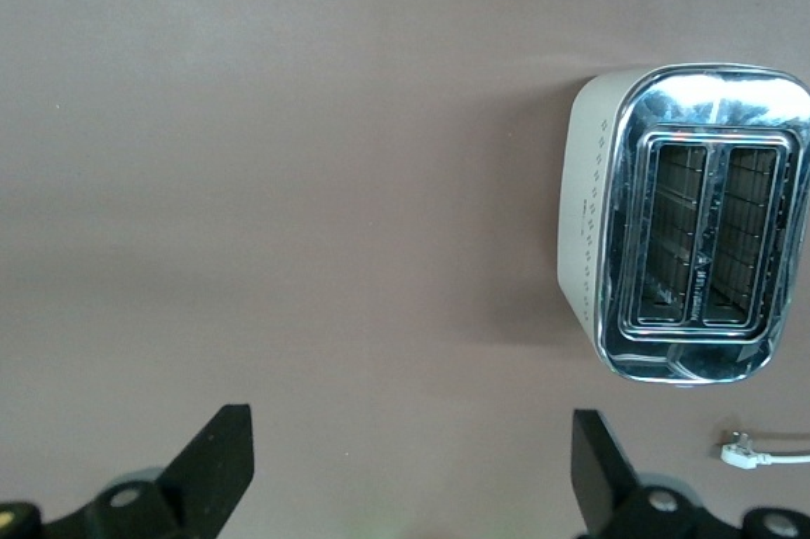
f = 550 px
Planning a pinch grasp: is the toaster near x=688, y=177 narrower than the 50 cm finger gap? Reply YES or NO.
YES.
